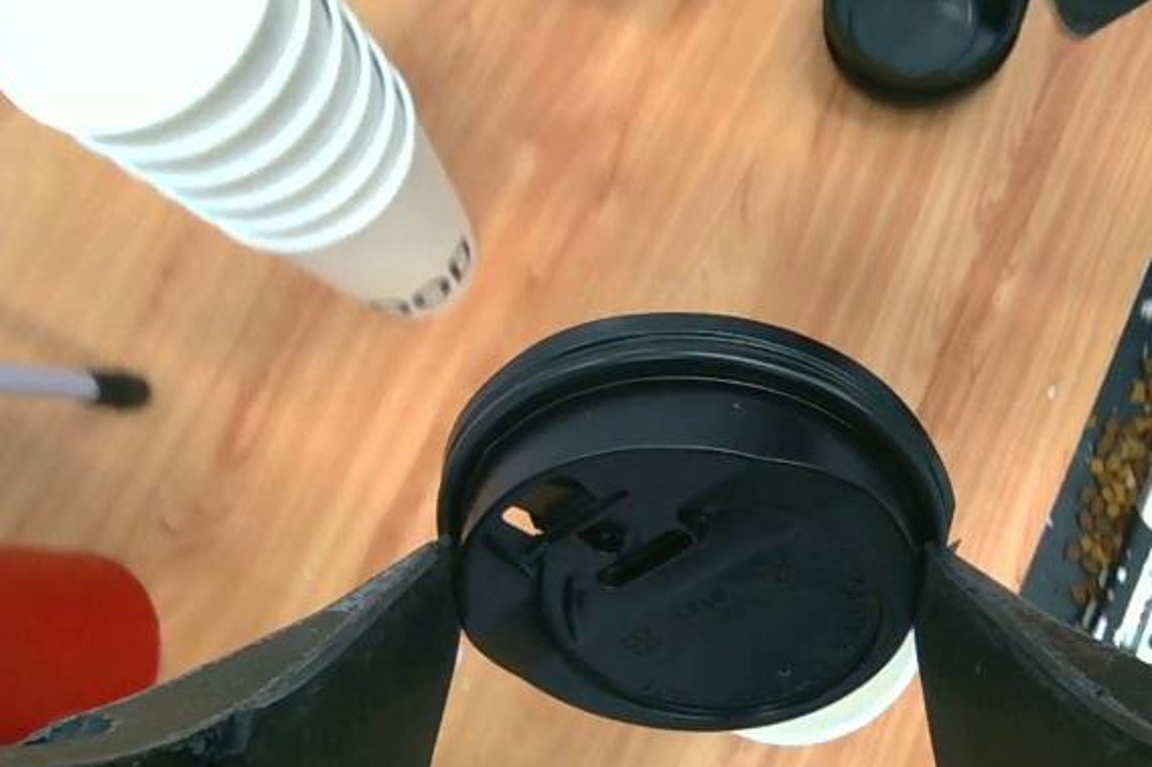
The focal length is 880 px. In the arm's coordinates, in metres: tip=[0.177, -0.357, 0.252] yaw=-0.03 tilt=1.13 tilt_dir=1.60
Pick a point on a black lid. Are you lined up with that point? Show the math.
Black lid: at (694, 548)
Going straight down, the gripper lands at: (688, 561)
Error right in the picture: about 0.003 m
Error up in the picture: about 0.000 m
Picture right, in the arm's axes = (cos(yaw), sin(yaw)) = (cos(-0.03), sin(-0.03)) = (1.000, -0.030)
Picture up, in the arm's axes = (-sin(yaw), cos(yaw)) = (0.030, 1.000)
Move = error right * picture right + error up * picture up = 0.003 * (1.000, -0.030) + 0.000 * (0.030, 1.000) = (0.003, 0.000) m
Goal = tip + move = (0.177, -0.357) + (0.003, 0.000) = (0.180, -0.357) m
Distance to move = sqrt(0.003^2 + 0.000^2) = 0.003 m
Lined up (within 0.02 m)? 0.003 < 0.02, so yes
